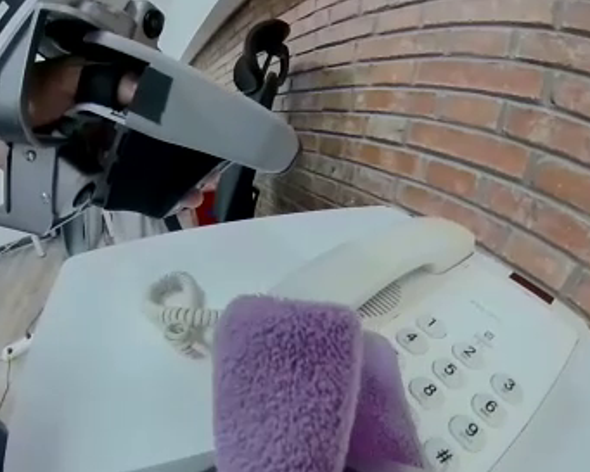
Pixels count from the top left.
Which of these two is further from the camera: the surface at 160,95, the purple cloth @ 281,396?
The surface at 160,95
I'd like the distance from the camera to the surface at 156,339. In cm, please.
Approximately 18.6 cm
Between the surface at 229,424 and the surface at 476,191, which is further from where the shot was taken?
The surface at 476,191
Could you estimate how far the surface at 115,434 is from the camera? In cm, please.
Approximately 10.8 cm
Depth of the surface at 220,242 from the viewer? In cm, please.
Approximately 35.4 cm
